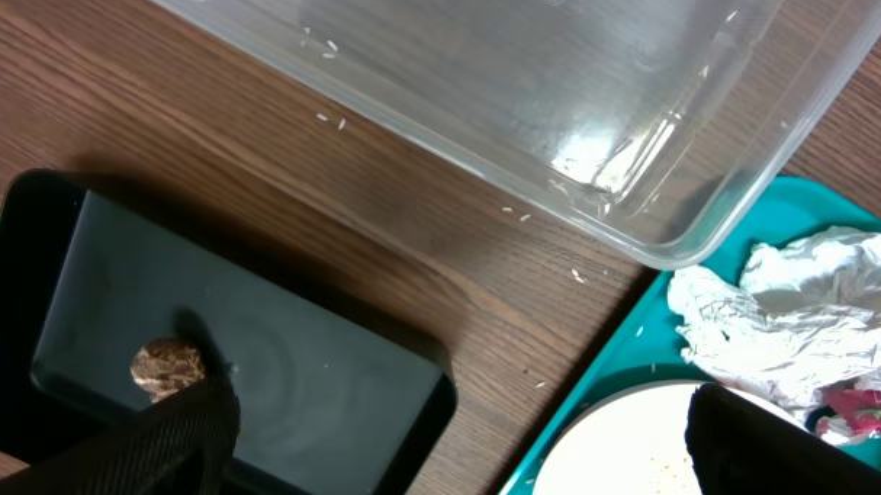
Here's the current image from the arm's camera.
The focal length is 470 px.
Still short of the teal tray at pixel <800, 206> after the jaws advance 8cm straight ahead? Write 1 for yes and 0 for no. 1
Is the teal tray at pixel <800, 206> right of the gripper or left of it? right
